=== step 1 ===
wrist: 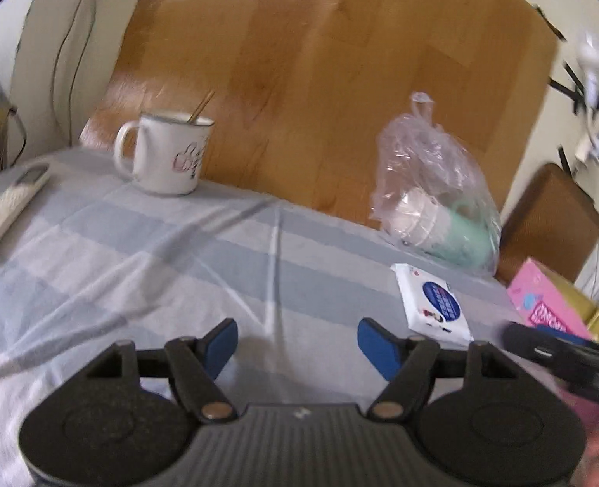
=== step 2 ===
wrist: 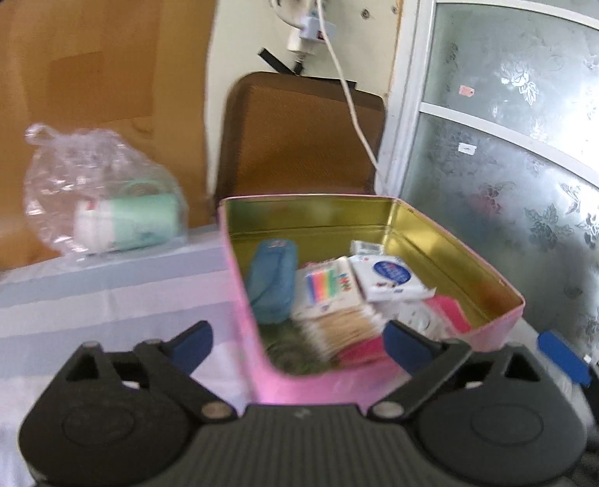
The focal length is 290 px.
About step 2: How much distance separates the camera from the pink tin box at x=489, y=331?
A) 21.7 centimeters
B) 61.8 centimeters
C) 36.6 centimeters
A)

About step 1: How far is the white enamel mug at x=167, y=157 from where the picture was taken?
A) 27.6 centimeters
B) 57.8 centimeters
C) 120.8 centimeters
A)

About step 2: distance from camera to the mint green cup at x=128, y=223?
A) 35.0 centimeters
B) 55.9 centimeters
A)

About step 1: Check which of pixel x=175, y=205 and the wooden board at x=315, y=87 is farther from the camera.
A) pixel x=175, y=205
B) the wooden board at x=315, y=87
B)

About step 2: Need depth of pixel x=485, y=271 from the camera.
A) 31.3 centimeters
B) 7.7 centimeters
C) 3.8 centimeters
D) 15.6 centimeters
A)

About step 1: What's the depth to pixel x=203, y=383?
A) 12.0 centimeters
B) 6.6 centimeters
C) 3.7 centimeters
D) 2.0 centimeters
B)

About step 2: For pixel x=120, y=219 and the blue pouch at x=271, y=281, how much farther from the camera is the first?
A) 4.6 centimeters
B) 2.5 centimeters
A)

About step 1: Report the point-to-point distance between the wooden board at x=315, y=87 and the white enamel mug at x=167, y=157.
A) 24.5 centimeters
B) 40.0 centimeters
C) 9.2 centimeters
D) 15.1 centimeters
A)

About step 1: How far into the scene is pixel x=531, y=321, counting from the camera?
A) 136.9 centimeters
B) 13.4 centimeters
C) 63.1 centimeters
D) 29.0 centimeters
D)

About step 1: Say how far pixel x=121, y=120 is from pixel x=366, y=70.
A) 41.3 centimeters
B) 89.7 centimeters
A)

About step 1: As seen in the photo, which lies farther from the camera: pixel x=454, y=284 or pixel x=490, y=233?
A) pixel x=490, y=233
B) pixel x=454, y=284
A)

